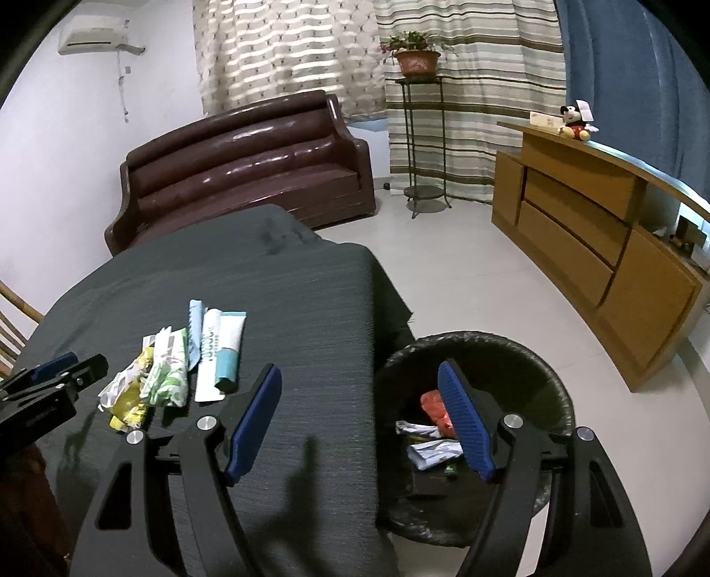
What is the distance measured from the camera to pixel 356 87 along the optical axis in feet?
5.52

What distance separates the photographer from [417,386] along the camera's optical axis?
13.22 inches

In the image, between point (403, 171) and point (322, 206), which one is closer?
point (322, 206)

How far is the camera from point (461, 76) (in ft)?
4.26

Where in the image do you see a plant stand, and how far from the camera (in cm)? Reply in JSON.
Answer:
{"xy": [420, 133], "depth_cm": 167.5}

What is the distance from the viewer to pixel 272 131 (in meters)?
1.71

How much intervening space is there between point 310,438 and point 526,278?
1284 millimetres

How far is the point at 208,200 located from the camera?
1.62 m

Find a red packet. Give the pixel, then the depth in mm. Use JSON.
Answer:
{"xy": [433, 406], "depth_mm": 320}

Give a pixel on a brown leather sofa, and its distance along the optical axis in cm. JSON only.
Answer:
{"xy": [249, 164], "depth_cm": 172.1}

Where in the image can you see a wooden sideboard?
[599, 222]

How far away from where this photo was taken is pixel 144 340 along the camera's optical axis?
19.8cm

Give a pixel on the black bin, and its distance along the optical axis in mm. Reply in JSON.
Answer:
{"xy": [502, 355], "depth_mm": 292}

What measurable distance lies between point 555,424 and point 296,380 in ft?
0.84

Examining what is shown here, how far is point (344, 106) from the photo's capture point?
1.80 metres

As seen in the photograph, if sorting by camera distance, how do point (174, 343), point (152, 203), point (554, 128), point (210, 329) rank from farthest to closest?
point (152, 203)
point (554, 128)
point (210, 329)
point (174, 343)

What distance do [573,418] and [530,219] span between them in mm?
1240

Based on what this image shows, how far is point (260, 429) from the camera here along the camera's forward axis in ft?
0.27

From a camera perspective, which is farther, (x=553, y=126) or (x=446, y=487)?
(x=553, y=126)

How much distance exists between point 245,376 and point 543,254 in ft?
4.45

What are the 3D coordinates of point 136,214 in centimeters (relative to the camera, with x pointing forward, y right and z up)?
(145.7, -167.7, 63.4)

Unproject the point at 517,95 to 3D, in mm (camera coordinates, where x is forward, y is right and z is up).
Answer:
(1148, 1012, 1299)
